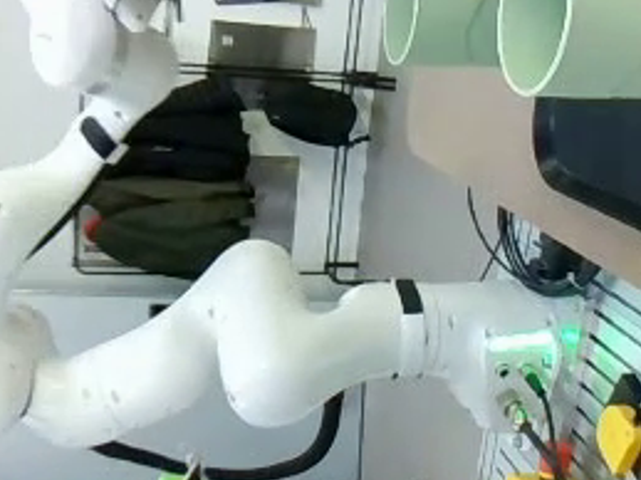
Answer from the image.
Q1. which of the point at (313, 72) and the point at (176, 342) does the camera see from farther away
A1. The point at (313, 72)

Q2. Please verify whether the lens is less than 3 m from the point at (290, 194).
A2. No

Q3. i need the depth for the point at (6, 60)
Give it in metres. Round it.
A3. Approx. 4.3 m

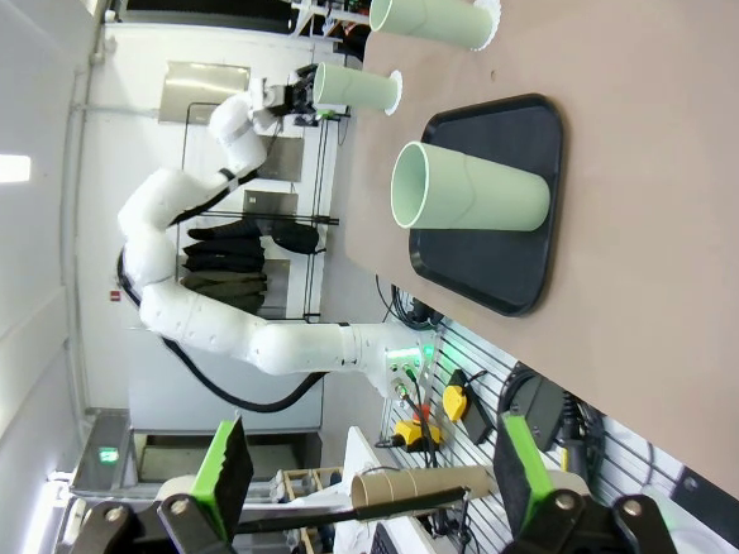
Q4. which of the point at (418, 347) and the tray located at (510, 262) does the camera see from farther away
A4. The point at (418, 347)

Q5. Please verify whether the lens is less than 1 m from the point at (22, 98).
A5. No

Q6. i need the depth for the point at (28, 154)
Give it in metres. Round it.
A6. Approx. 2.8 m

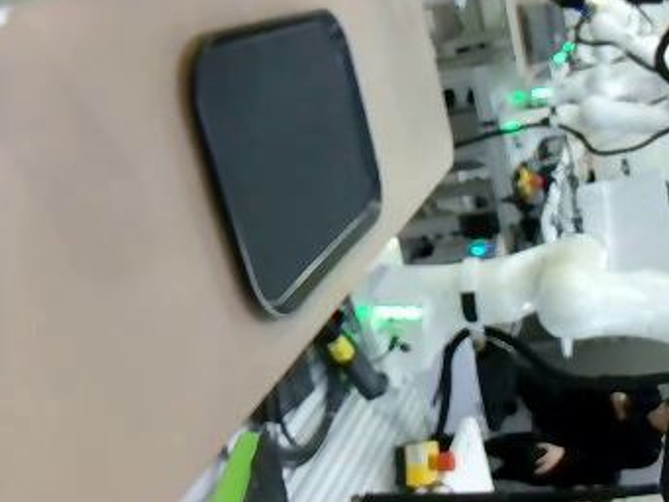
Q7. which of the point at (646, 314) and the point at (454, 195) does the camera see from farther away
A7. The point at (454, 195)

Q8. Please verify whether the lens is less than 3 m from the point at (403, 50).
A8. Yes

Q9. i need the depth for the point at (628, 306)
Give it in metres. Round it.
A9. Approx. 1.0 m

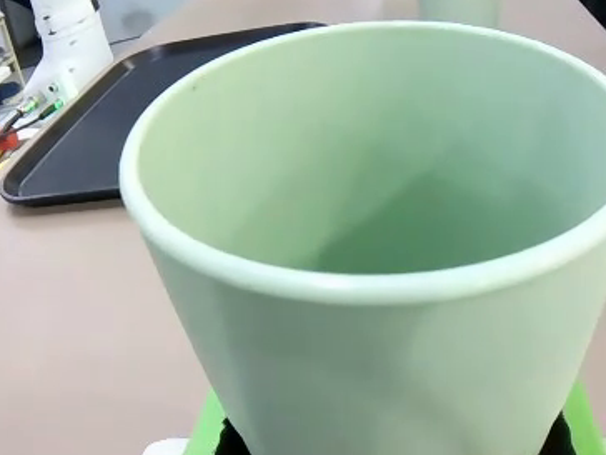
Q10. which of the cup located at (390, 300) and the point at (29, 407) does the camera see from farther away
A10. The point at (29, 407)

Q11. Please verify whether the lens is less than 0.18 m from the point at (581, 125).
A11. Yes

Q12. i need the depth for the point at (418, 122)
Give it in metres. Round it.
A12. Approx. 0.1 m

